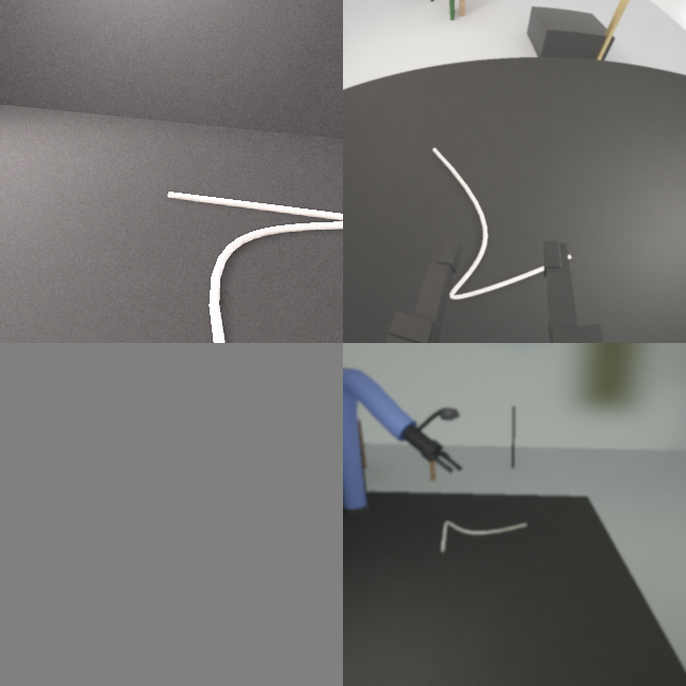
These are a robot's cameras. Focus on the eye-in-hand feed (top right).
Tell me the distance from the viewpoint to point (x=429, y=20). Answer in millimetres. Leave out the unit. 1661
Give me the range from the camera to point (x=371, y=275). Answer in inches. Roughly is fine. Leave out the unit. 11
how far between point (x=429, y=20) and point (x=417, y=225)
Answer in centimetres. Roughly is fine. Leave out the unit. 220
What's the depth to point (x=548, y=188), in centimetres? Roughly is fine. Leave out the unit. 38
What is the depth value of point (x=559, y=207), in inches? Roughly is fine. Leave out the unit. 14
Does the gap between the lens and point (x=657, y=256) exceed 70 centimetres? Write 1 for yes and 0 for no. 0
